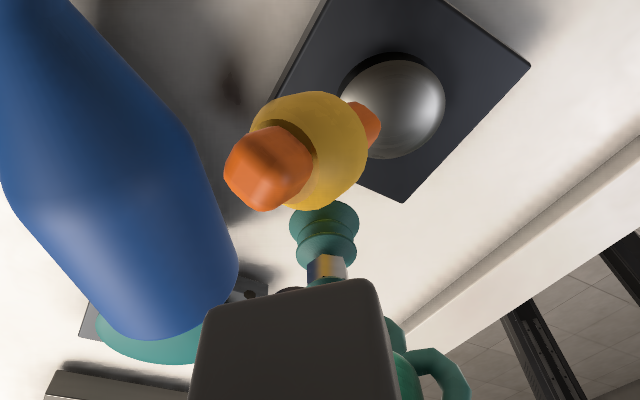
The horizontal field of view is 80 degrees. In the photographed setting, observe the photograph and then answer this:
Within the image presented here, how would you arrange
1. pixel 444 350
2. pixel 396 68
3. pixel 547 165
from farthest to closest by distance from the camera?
pixel 444 350
pixel 547 165
pixel 396 68

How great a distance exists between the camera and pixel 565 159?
9.73 inches

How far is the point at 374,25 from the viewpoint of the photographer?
166 mm

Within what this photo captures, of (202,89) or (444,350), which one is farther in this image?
(444,350)

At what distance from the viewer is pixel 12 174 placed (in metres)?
0.148

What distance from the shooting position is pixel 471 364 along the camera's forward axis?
99.06 inches

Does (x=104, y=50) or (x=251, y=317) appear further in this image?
(x=104, y=50)

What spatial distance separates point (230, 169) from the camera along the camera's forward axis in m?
0.093

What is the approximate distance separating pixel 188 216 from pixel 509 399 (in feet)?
11.431

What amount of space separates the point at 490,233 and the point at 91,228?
0.260m

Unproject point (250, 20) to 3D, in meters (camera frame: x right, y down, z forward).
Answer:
(-0.033, -0.086, 0.184)

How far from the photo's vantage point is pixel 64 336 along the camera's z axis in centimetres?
35.6

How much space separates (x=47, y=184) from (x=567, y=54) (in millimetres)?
251

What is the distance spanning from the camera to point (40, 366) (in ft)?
1.278

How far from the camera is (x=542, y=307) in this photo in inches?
82.89

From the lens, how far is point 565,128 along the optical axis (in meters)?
0.232

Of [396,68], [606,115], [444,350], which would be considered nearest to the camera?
[396,68]

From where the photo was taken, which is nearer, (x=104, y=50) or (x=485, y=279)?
(x=104, y=50)

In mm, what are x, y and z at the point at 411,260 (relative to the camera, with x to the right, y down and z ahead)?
(73, 48, 307)

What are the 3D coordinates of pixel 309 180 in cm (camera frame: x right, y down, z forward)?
(-0.3, -0.5, 10.2)

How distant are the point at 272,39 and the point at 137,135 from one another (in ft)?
0.265

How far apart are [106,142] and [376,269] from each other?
223 millimetres
